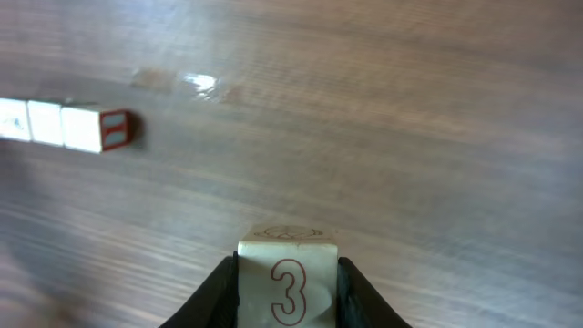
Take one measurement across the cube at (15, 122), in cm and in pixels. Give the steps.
Real size ≈ 3.0 cm
Endpoints: (15, 99), (15, 138)
Size in pixels = 138 − 99 = 39 px
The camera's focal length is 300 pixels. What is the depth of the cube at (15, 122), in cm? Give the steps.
Depth = focal length × real size / size in pixels = 300 × 3.0 / 39 = 23.1 cm
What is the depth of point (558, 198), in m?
0.19
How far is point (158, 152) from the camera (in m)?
0.24
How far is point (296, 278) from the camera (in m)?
0.09
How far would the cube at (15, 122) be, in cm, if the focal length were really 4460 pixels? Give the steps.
Depth = focal length × real size / size in pixels = 4460 × 3.0 / 39 = 343.1 cm
